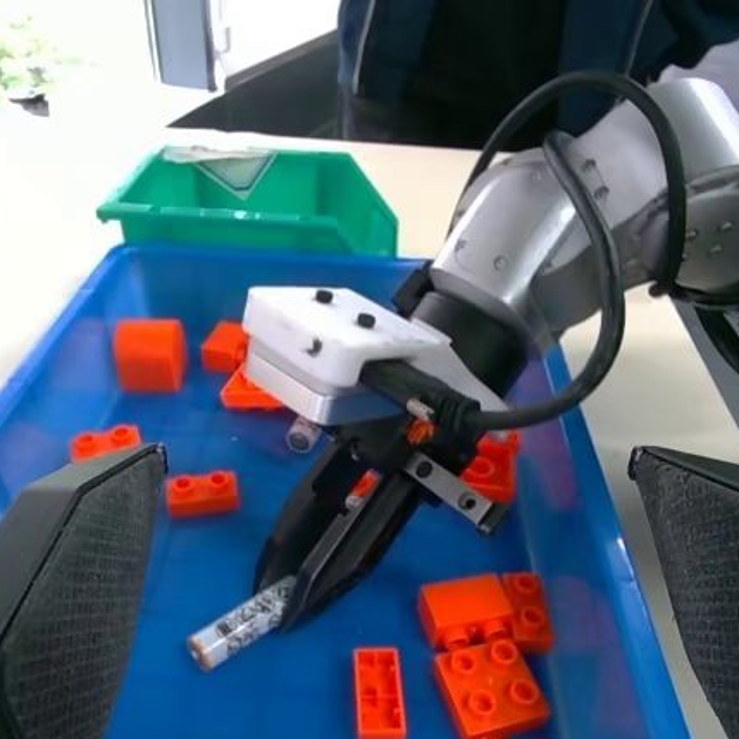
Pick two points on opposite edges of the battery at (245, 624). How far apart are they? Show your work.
Real size ≈ 3.9 cm
Edges: (193, 657), (288, 598)
Size in the image = √((288 - 193)² + (657 - 598)²) = 112 px
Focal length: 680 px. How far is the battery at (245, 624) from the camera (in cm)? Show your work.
Distance = focal length × real size / size in the image = 680 × 3.9 / 112 = 23.7 cm
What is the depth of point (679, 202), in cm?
21.4
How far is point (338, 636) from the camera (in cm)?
25.0
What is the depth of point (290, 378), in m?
0.20
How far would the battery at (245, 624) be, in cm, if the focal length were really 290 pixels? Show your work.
Distance = focal length × real size / size in the image = 290 × 3.9 / 112 = 10.1 cm
